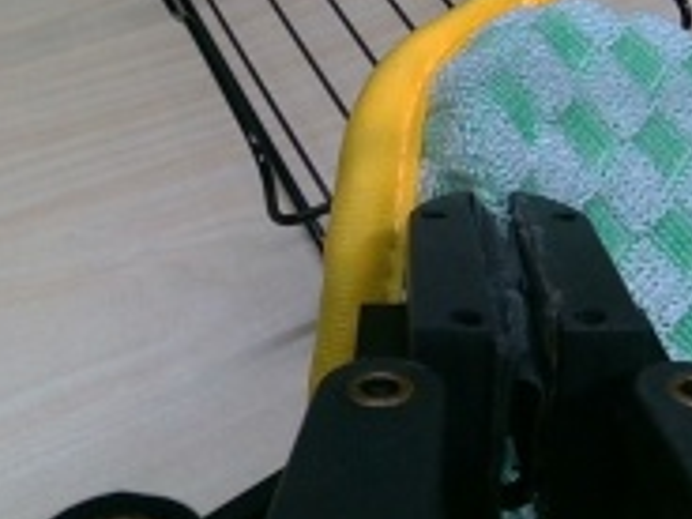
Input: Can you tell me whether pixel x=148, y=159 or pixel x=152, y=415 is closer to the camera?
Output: pixel x=152, y=415
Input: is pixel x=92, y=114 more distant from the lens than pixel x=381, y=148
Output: yes
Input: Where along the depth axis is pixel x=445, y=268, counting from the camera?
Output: 9.1 cm
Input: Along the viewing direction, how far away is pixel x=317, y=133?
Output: 28.0 cm
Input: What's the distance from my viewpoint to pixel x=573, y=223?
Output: 10.5 cm
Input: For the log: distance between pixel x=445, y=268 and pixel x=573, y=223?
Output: 2.4 cm
